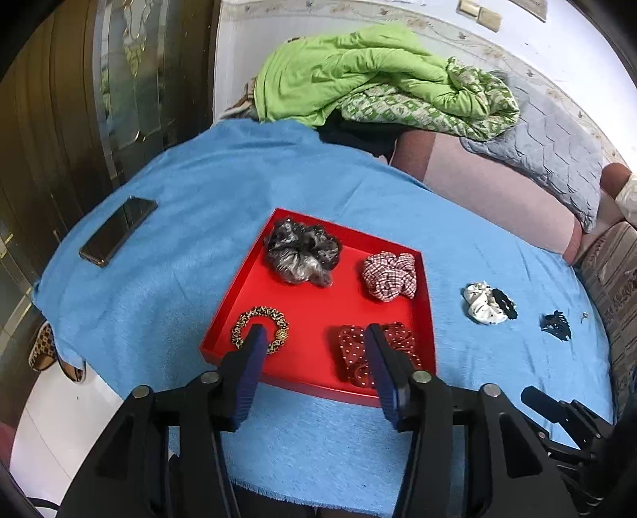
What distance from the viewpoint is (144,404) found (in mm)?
59

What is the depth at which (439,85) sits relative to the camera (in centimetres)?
49.9

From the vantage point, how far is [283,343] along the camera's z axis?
240mm

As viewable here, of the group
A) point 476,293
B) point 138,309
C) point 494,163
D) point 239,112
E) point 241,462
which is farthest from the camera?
point 239,112

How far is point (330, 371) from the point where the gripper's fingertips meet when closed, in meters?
0.13

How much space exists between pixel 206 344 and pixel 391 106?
27.70 inches

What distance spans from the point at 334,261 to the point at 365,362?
13.8 centimetres

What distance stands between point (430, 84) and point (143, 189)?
0.78 metres

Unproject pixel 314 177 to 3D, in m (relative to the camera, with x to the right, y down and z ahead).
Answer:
(-0.004, -0.191, 0.505)

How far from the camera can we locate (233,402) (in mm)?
71

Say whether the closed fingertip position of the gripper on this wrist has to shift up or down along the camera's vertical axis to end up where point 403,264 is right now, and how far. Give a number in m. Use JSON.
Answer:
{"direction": "up", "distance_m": 0.037}

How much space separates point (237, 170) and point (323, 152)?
9.44 inches

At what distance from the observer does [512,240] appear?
53.9 cm

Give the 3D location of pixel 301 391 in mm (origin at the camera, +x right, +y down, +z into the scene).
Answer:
(-14, 119, 211)

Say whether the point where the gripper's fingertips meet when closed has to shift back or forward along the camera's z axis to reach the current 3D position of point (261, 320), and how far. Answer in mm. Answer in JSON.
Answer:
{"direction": "forward", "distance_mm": 123}

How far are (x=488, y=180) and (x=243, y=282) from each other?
703mm

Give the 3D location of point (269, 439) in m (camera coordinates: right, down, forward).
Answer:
(-0.044, 0.160, 0.182)

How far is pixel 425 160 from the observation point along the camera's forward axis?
1.973 ft

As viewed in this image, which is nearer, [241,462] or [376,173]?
[241,462]

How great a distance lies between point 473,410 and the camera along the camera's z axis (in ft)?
0.18

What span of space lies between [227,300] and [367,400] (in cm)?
17.1

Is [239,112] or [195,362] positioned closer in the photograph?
[195,362]

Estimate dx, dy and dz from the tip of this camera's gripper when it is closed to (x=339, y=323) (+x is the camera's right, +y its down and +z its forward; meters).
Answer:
(0.026, 0.031, 0.148)

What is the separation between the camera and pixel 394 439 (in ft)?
0.64

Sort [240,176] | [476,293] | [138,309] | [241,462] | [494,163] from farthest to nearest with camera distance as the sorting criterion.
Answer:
[494,163] > [240,176] > [476,293] > [138,309] > [241,462]

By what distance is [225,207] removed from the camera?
0.39 meters

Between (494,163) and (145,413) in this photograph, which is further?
(494,163)
